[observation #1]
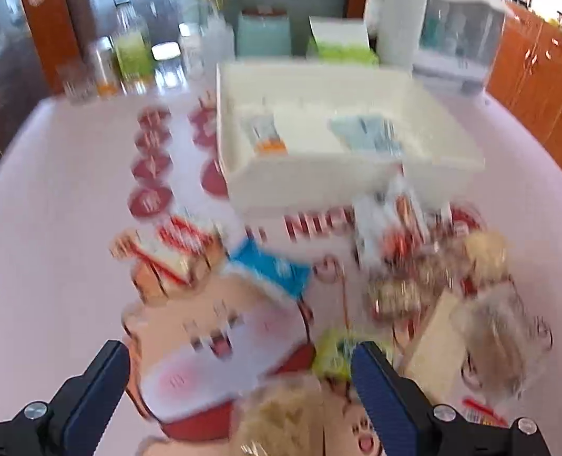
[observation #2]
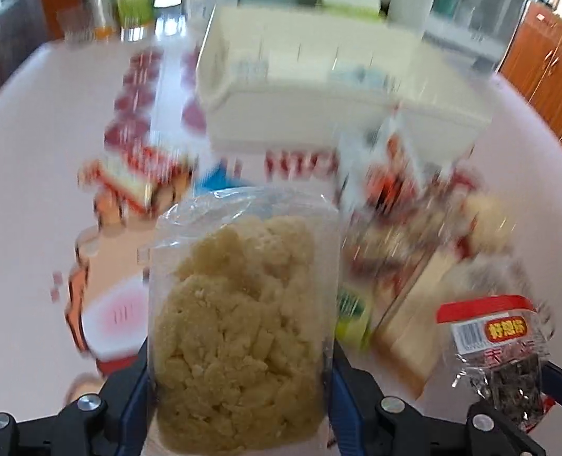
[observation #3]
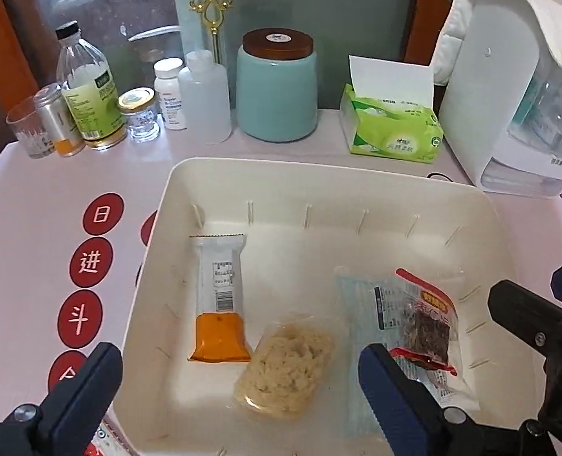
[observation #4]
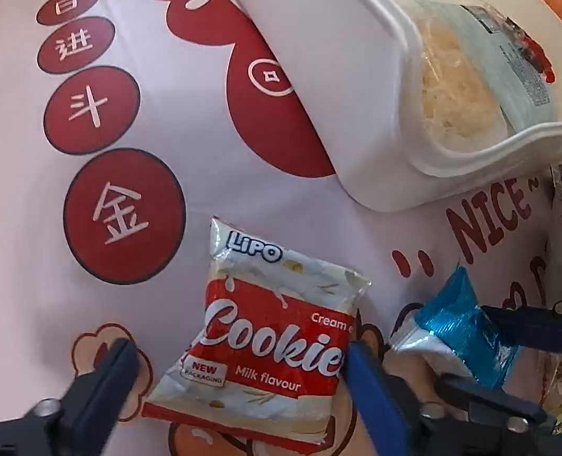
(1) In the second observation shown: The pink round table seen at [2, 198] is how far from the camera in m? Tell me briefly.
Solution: Around 0.254 m.
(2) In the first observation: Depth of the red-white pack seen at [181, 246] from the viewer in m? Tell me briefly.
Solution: It's roughly 0.302 m from the lens.
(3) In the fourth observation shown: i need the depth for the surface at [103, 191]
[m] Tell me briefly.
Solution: Depth: 0.125 m.
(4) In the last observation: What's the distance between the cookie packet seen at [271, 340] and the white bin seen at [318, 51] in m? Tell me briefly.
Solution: I get 0.110 m.
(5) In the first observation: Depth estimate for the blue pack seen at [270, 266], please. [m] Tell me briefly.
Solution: Its depth is about 0.287 m.
